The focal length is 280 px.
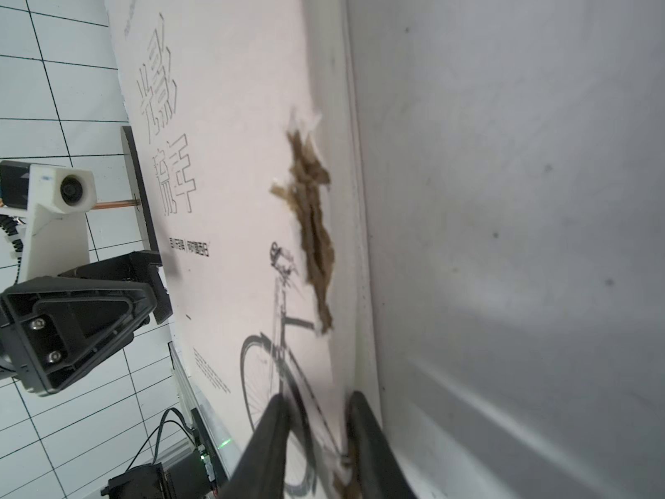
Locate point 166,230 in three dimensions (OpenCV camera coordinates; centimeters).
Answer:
(-12.5, -1.4, 20.2)

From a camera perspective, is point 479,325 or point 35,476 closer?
point 479,325

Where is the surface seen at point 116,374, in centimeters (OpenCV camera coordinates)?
(-48.3, 25.9, 59.4)

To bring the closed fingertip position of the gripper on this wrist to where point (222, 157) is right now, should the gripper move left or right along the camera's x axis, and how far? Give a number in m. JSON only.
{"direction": "left", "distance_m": 0.034}

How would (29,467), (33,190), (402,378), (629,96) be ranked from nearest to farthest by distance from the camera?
(629,96)
(402,378)
(33,190)
(29,467)

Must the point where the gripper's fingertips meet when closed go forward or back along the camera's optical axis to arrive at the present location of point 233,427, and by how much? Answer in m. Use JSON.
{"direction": "forward", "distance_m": 0.067}

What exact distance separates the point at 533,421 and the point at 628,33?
0.231 feet

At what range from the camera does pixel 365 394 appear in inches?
3.75

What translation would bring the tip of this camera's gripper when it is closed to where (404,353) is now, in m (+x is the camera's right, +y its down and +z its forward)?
(0.028, -0.019, -0.003)

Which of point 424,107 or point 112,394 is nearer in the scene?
point 424,107

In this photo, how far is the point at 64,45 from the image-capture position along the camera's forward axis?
42.9cm

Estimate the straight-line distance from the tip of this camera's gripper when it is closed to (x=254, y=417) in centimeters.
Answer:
5.9

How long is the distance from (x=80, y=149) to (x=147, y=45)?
1.632ft

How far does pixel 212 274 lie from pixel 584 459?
0.487 ft

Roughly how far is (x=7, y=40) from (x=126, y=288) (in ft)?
1.737

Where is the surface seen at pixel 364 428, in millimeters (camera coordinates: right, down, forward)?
(8, 45, 76)

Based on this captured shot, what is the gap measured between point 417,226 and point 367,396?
5.7cm

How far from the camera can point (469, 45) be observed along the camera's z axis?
0.190 ft

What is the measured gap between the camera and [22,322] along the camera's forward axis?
15.6 centimetres

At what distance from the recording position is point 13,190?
0.603 ft

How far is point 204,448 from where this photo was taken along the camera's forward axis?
445 millimetres

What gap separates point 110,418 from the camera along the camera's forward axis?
0.608 m

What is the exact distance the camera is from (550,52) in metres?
0.050

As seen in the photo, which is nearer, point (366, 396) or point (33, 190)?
point (366, 396)

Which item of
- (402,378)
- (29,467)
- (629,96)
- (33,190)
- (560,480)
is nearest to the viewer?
(629,96)

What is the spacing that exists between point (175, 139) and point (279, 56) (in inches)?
3.80

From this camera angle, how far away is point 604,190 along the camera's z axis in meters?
0.050
